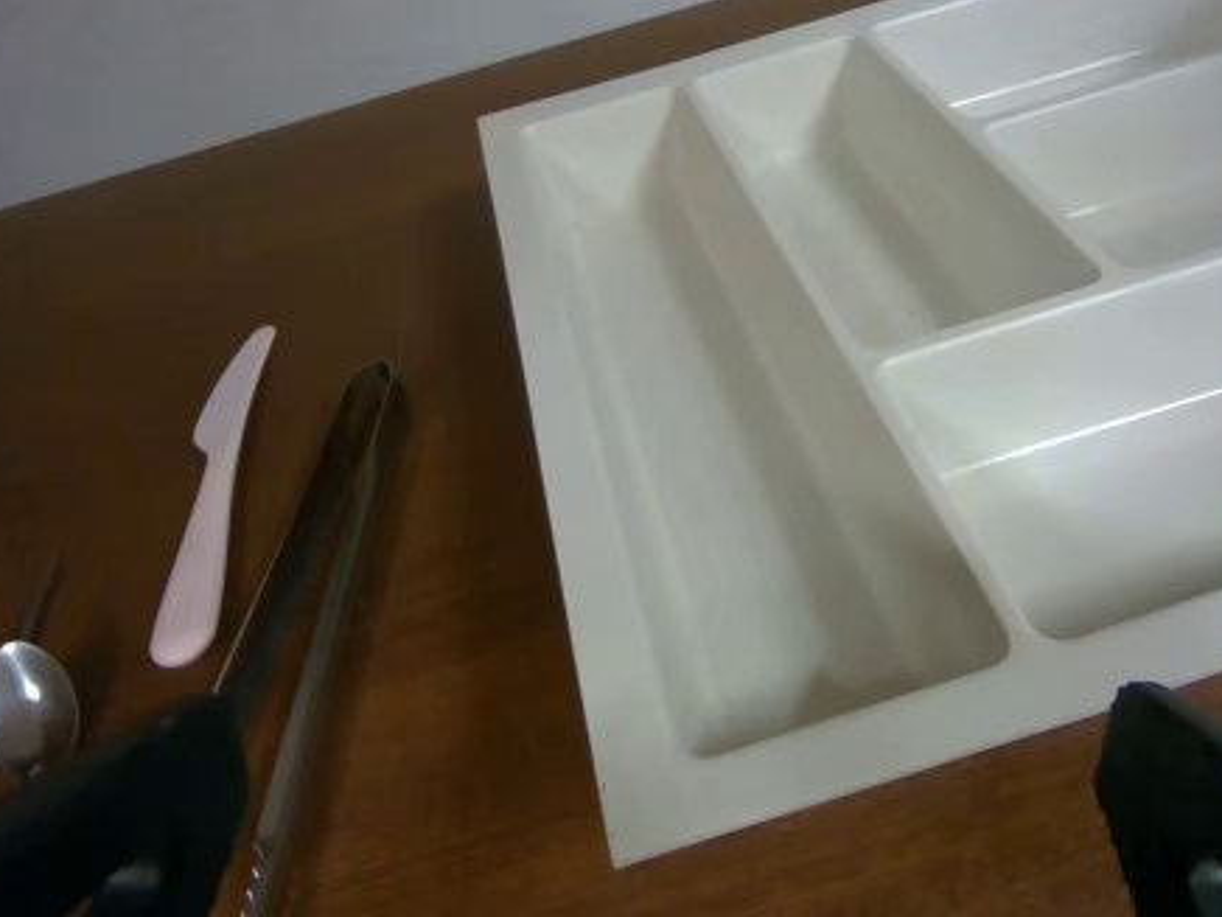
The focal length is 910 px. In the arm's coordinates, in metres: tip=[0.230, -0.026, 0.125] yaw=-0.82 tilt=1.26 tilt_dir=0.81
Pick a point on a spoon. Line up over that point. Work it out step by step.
Spoon: at (23, 696)
Going straight down, the gripper lands: below the image
Offset right in the image ≈ -0.212 m
Offset up in the image ≈ 0.083 m
Image right, in the arm's axes = (cos(yaw), sin(yaw)) = (cos(-0.82), sin(-0.82)) = (0.682, -0.731)
Image up, in the arm's axes = (-sin(yaw), cos(yaw)) = (0.731, 0.682)
Move = offset right * image right + offset up * image up = -0.212 * (0.682, -0.731) + 0.083 * (0.731, 0.682) = (-0.084, 0.212) m
Goal = tip + move = (0.230, -0.026) + (-0.084, 0.212) = (0.146, 0.186) m
Distance to move = sqrt((-0.084)^2 + 0.212^2) = 0.228 m
Lined up already (within 0.02 m)? 0.228 >= 0.02, so no
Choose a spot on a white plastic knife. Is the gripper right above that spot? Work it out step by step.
White plastic knife: at (186, 621)
Going straight down, the gripper lands: below the image
Offset right in the image ≈ -0.186 m
Offset up in the image ≈ 0.117 m
Image right, in the arm's axes = (cos(yaw), sin(yaw)) = (cos(-0.82), sin(-0.82)) = (0.682, -0.731)
Image up, in the arm's axes = (-sin(yaw), cos(yaw)) = (0.731, 0.682)
Move = offset right * image right + offset up * image up = -0.186 * (0.682, -0.731) + 0.117 * (0.731, 0.682) = (-0.041, 0.216) m
Goal = tip + move = (0.230, -0.026) + (-0.041, 0.216) = (0.189, 0.190) m
Distance to move = sqrt((-0.041)^2 + 0.216^2) = 0.220 m
Lined up (within 0.02 m)? 0.220 >= 0.02, so no
